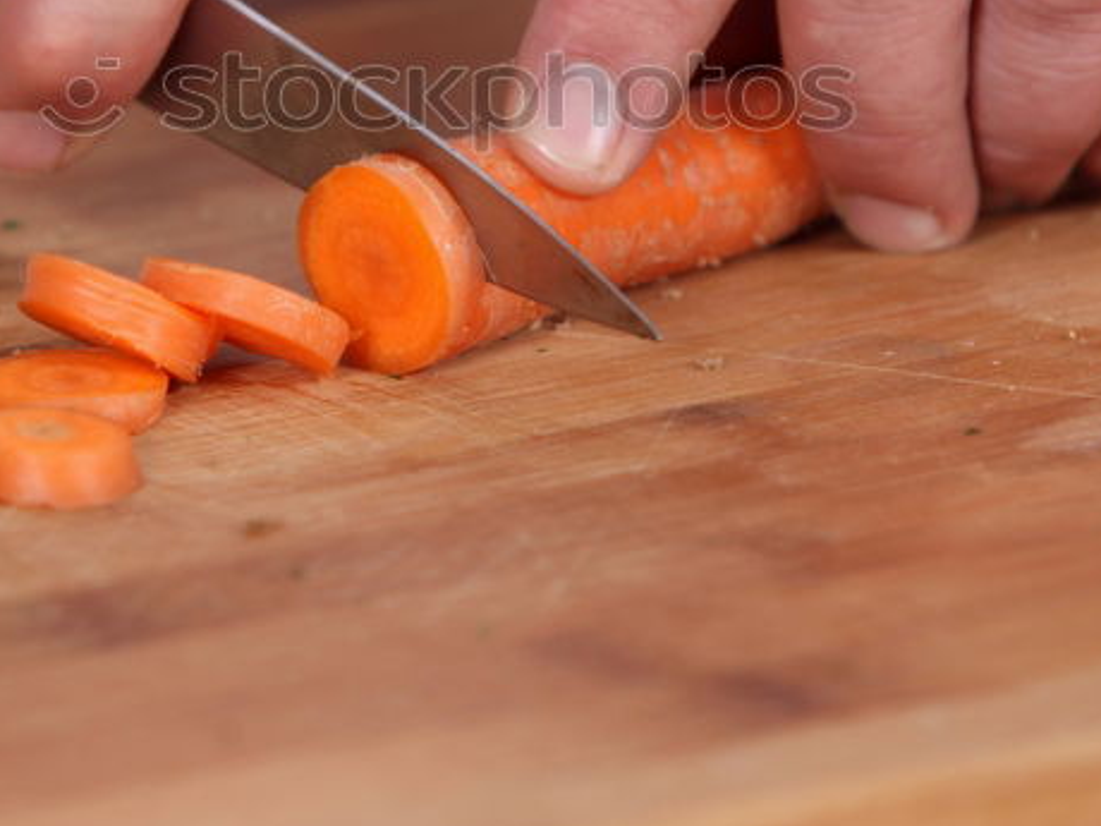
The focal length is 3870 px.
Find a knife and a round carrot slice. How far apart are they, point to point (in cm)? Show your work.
Knife: pixel (312, 94), depth ≈ 47.6 cm
Round carrot slice: pixel (391, 262), depth ≈ 45.8 cm
Gap across the image ≈ 2.2 cm
Depth gap = 47.6 − 45.8 = 1.8 cm
Straight-line distance = √(gap across the image² + depth gap²) = √(2.2² + 1.8²) = 2.8 cm
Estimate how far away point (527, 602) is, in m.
0.399
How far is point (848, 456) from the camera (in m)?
0.431
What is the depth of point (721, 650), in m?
0.388
